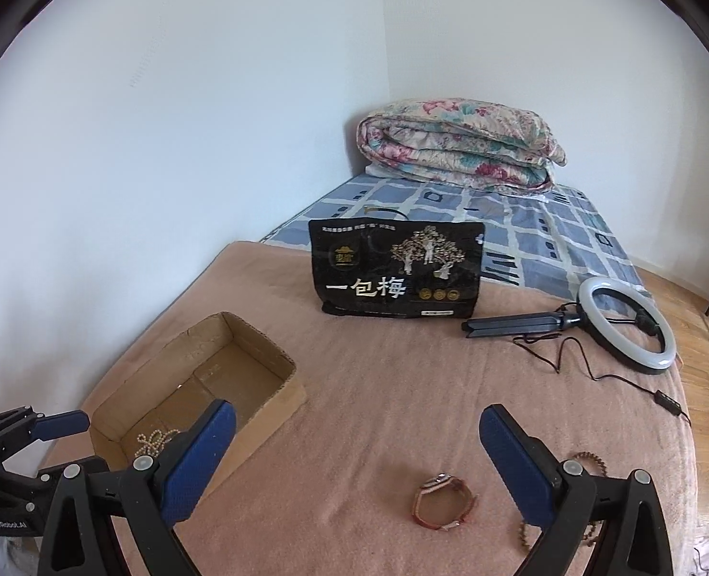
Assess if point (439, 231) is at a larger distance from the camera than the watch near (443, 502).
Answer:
Yes
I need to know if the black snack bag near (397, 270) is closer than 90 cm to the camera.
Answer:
Yes
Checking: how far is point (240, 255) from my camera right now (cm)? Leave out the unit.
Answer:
59.7
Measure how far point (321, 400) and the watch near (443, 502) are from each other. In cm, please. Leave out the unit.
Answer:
18.2
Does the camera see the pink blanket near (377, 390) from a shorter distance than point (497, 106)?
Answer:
Yes
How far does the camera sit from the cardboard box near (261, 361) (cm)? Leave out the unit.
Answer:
36.7
